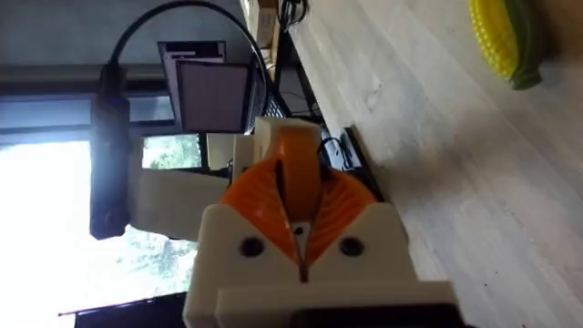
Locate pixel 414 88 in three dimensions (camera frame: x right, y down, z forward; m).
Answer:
(0.127, -0.076, 0.358)

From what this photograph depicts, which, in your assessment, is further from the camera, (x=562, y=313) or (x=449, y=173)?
(x=449, y=173)

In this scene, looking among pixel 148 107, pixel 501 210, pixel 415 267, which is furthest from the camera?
pixel 148 107

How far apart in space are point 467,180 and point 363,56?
24.3 cm

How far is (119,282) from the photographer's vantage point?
236.1cm

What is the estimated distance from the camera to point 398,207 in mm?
396

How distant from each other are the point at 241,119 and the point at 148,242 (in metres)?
1.682

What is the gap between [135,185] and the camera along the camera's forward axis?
0.279 m

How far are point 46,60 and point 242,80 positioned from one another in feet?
7.826

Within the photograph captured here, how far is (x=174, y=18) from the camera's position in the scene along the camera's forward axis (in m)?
2.910

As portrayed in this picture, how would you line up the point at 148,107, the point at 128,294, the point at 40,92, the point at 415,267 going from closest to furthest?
the point at 415,267 → the point at 128,294 → the point at 40,92 → the point at 148,107

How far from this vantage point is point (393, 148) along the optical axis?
402mm

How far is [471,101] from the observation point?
28.4 cm

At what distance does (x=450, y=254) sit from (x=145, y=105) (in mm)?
3291

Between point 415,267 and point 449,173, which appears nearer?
point 449,173

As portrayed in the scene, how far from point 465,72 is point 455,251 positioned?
0.162 metres

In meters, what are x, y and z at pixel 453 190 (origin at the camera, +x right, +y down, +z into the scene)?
(0.146, 0.029, 0.308)

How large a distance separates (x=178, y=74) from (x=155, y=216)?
38.62 inches

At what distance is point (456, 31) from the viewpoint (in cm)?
29.7

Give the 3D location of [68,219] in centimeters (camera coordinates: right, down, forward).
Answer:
(-164.4, 43.4, 242.2)

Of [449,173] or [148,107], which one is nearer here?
[449,173]

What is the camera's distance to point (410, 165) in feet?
1.215

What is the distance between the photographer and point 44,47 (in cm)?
266.3
